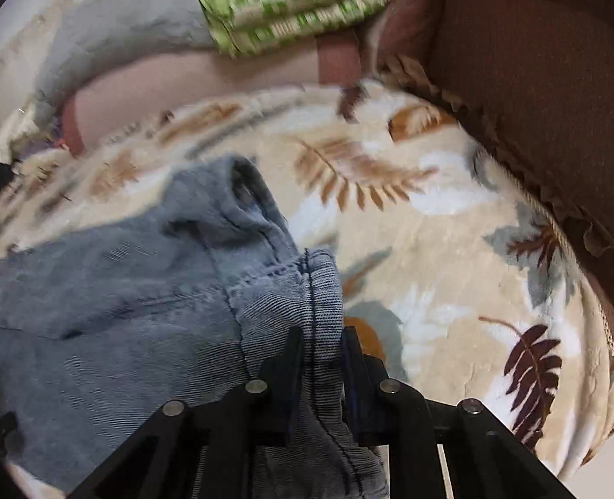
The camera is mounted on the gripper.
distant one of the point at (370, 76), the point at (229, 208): the point at (370, 76)
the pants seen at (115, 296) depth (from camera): 0.169 metres
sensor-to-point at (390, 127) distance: 0.361 metres
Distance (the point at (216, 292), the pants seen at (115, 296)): 0.085 metres
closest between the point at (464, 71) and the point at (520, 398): the point at (520, 398)
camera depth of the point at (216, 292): 0.184 metres
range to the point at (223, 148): 0.355 metres
